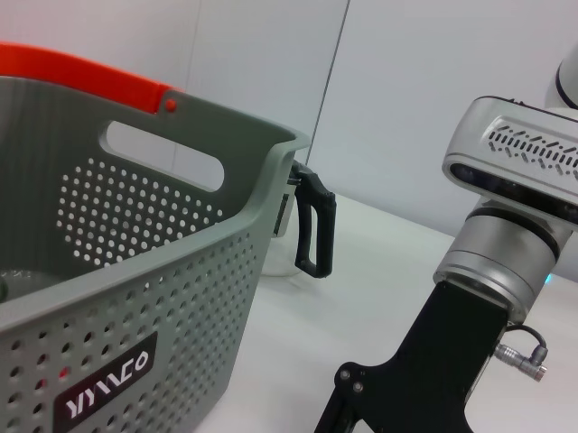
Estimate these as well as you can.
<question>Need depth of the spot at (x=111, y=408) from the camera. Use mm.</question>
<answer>233 millimeters</answer>
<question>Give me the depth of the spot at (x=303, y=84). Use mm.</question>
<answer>894 millimeters</answer>
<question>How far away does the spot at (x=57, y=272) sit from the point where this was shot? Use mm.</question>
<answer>467 millimeters</answer>
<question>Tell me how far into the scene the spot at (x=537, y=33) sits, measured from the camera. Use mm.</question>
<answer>809 millimeters</answer>
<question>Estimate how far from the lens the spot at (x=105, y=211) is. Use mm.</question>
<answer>439 millimeters</answer>
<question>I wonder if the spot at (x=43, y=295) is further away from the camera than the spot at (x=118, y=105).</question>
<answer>no</answer>
